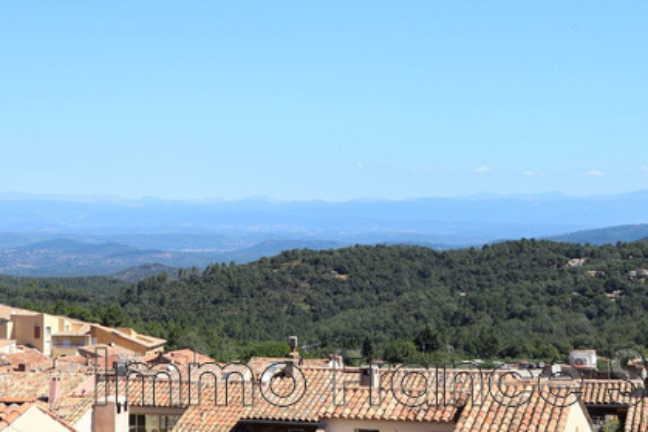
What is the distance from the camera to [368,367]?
80.4ft

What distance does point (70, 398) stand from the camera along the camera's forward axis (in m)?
24.0

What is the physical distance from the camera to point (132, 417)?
25.9 m

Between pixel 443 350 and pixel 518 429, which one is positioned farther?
pixel 443 350

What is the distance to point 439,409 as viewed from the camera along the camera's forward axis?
19699mm

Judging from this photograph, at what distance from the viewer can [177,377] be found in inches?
1150

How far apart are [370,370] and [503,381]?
3.07 m

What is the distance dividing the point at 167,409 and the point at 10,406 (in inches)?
467

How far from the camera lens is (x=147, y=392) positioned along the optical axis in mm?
26785

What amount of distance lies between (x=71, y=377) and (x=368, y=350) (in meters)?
40.3

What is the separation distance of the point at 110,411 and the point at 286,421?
7405 mm

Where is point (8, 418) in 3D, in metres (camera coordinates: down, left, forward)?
(2.31, 3.59, 13.45)

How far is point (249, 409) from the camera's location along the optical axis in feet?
76.6

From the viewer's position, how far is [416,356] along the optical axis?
230 ft

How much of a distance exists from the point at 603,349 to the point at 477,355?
9.45 meters

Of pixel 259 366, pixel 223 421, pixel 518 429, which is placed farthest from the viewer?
pixel 259 366

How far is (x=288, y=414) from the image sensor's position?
22340 mm

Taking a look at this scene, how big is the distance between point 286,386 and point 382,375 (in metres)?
2.13

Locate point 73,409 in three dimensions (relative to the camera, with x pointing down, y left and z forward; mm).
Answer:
(3572, 4613, 21652)

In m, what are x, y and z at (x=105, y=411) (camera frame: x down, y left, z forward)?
(2.54, 2.83, 15.24)

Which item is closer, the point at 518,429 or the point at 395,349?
the point at 518,429

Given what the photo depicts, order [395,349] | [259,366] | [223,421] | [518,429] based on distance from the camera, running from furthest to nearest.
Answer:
[395,349]
[259,366]
[223,421]
[518,429]

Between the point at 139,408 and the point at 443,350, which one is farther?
the point at 443,350
